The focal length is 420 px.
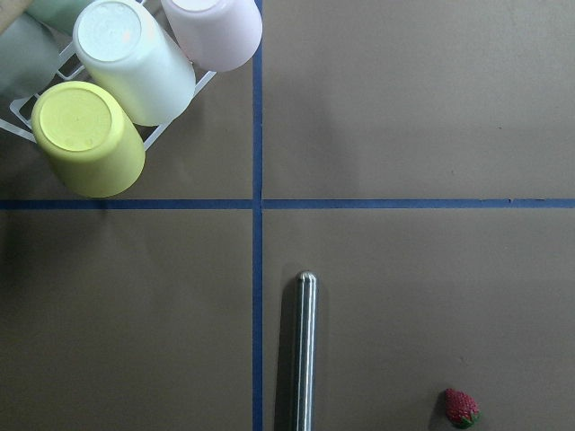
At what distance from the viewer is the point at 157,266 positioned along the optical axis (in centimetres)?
42.0

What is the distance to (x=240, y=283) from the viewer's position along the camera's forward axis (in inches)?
16.57

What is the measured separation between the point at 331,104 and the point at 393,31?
0.105 metres

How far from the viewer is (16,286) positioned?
41.3 cm

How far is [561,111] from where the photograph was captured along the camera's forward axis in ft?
1.466

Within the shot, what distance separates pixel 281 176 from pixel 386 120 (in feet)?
0.413

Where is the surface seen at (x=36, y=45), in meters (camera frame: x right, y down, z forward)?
(-0.203, -0.139, 0.335)

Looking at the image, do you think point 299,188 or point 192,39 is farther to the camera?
point 299,188

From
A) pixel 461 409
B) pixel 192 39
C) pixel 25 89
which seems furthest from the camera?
pixel 461 409

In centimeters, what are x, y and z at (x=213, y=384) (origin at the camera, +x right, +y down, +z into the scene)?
(-7.3, 16.4, 41.2)

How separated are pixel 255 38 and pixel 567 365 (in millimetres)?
439

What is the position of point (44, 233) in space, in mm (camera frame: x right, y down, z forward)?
(-245, 15, 419)

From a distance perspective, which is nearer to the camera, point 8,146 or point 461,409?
point 461,409

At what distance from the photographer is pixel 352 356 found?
1.371ft

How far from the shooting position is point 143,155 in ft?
1.151

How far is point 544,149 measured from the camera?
0.443 metres

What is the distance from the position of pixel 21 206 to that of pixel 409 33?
442 mm

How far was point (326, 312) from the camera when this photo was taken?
0.421 m

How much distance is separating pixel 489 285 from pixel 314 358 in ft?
0.634

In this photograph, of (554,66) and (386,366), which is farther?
(554,66)

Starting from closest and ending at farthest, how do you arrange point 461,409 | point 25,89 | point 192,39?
point 192,39 → point 25,89 → point 461,409

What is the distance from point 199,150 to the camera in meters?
0.431

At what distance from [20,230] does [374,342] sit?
0.373 meters
